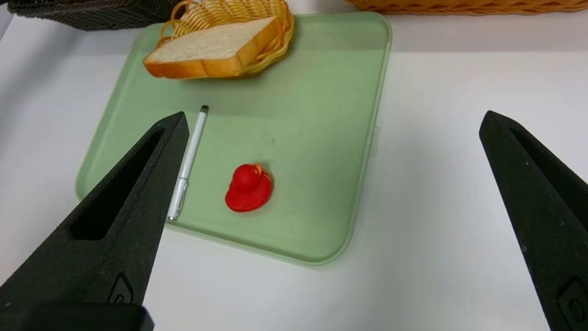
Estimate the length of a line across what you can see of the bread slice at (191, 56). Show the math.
Physical size ≈ 13.3 cm
Endpoints: (144, 64), (268, 44)
Size in the image = √((268 − 144)² + (64 − 44)²) = 126 px
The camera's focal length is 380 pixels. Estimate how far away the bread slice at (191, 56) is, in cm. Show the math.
Distance from the camera = focal length × physical size ÷ size in the image = 380 × 13.3 ÷ 126 = 40.1 cm
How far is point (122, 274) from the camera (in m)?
0.075
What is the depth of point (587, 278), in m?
0.070
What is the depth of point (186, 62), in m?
0.375
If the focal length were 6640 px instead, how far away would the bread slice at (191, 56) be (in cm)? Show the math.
Distance from the camera = focal length × physical size ÷ size in the image = 6640 × 13.3 ÷ 126 = 700.9 cm
